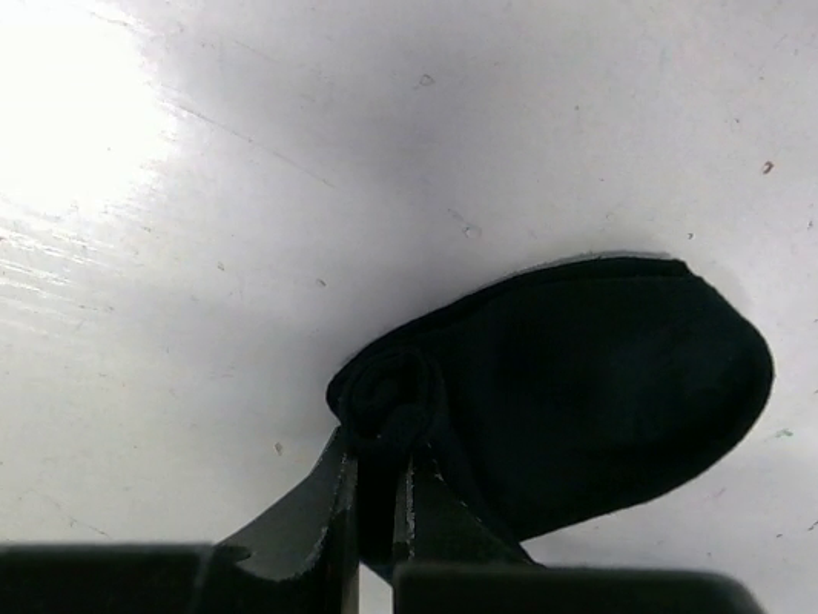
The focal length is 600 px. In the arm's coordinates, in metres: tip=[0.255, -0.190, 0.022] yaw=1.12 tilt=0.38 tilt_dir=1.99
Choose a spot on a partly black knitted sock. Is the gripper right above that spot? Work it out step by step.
Partly black knitted sock: pixel (573, 390)
Where the gripper would land: (376, 406)
Offset right in the picture ≈ 0.051 m
Offset up in the picture ≈ 0.005 m
Picture right, in the arm's axes = (cos(yaw), sin(yaw)) = (cos(1.12), sin(1.12)) = (0.436, 0.900)
Picture up, in the arm's axes = (-sin(yaw), cos(yaw)) = (-0.900, 0.436)
Move = offset right × picture right + offset up × picture up = 0.051 × (0.436, 0.900) + 0.005 × (-0.900, 0.436) = (0.018, 0.048) m
Goal = tip + move = (0.255, -0.190) + (0.018, 0.048) = (0.273, -0.142) m
Distance to move = √(0.018² + 0.048²) = 0.051 m
Lined up (within 0.02 m)? 0.051 ≥ 0.02, so no
